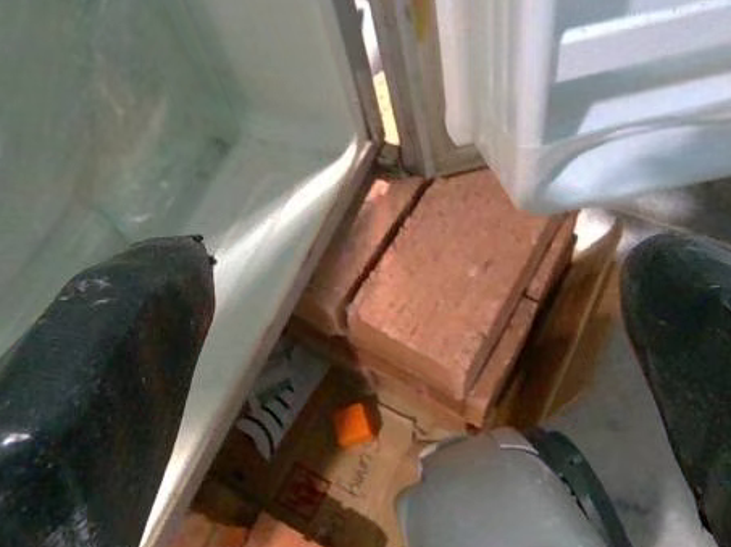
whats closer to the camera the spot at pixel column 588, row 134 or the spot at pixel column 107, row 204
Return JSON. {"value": "spot at pixel column 588, row 134"}
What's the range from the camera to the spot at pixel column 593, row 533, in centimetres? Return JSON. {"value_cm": 22.8}
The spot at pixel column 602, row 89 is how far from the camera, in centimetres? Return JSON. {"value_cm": 27.8}
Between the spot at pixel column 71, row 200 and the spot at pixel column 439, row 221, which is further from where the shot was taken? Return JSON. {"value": "spot at pixel column 439, row 221"}
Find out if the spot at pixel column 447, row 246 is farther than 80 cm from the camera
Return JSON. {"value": false}
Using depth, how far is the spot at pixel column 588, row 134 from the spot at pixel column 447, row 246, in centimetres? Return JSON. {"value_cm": 16.4}
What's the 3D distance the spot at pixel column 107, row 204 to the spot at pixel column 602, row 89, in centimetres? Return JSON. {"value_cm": 27.3}
